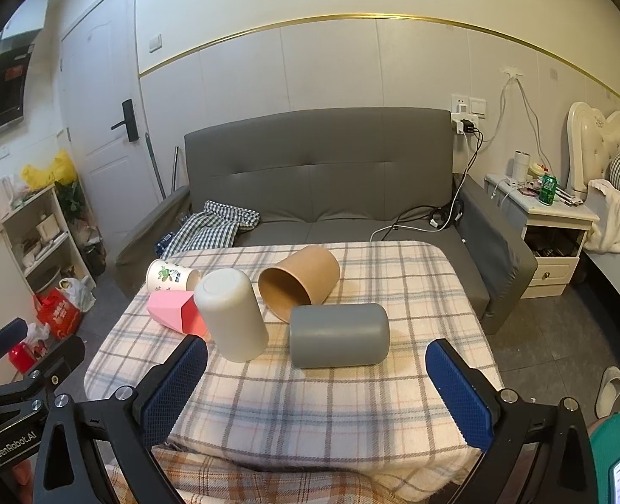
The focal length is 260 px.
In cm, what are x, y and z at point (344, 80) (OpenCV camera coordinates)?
(13.2, -69.5, 89.0)

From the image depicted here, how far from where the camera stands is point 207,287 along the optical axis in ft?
0.879

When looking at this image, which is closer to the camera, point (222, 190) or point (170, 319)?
point (170, 319)

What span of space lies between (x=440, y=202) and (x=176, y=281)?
0.959 metres

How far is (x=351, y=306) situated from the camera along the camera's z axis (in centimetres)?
27.3

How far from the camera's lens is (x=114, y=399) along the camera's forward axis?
0.054 metres

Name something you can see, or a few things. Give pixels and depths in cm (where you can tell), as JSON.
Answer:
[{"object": "grey cup", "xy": [338, 335], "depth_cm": 24.7}, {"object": "pink faceted cup", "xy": [175, 313], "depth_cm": 30.7}, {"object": "plaid blanket", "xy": [276, 499]}, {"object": "bedside cabinet", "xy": [548, 240]}, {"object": "brown paper cup", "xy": [300, 279], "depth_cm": 30.1}, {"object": "white printed paper cup", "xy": [170, 275], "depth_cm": 37.9}]

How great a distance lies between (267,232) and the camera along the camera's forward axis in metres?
1.014

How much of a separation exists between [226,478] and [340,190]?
3.179ft

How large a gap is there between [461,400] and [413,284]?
33.6 cm

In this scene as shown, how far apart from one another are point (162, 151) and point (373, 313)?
1.386 metres

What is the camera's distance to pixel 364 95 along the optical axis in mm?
909

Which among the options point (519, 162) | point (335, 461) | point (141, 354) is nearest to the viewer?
point (335, 461)

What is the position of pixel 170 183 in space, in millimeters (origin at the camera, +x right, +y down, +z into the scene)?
(-756, -379, 1247)

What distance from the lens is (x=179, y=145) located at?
44.71 inches

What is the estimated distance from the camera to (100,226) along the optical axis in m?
1.542

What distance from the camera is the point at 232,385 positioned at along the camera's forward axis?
268 mm

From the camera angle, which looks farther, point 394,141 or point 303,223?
point 303,223
